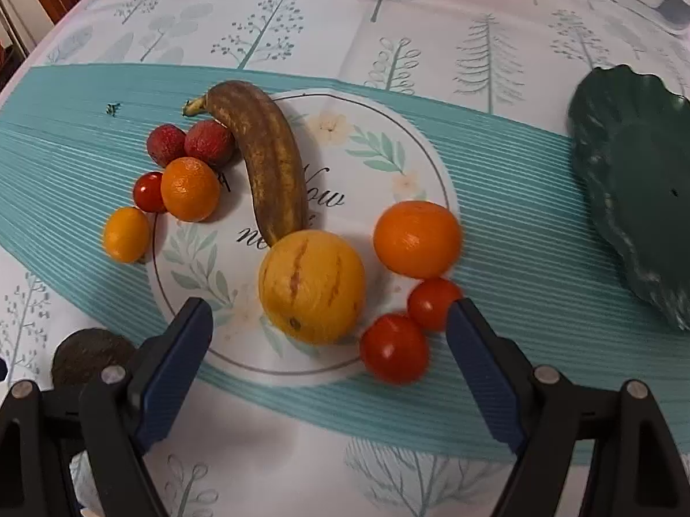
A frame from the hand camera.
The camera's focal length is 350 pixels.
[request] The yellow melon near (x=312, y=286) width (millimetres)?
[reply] Maybe 49 millimetres.
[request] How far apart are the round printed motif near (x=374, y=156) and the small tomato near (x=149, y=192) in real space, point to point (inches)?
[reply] The distance is about 5.9 inches.
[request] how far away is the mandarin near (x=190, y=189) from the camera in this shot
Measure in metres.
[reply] 0.194 metres.
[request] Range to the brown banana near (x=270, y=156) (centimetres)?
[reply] That's 19.7 centimetres.
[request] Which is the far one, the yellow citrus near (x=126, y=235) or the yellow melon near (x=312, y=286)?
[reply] Looks like the yellow citrus.
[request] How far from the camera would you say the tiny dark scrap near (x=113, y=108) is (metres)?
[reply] Somewhere near 0.278 metres.
